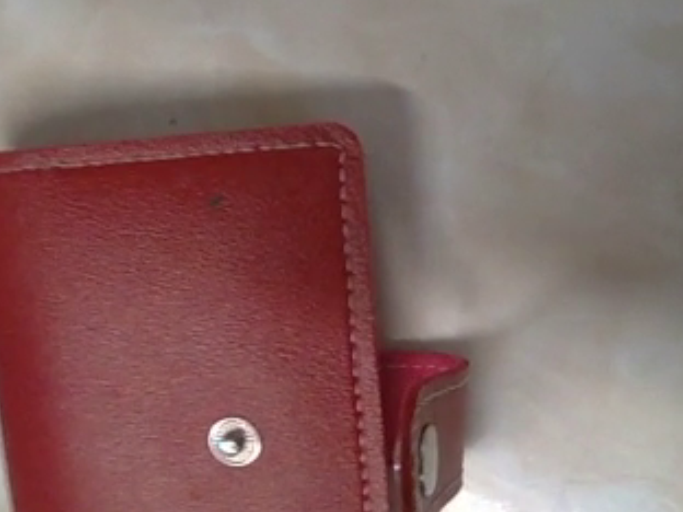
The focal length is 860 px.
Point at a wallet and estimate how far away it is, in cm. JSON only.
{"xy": [191, 373], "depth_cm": 14.7}
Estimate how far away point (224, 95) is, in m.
0.16
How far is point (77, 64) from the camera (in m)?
0.16
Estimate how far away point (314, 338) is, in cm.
14.0
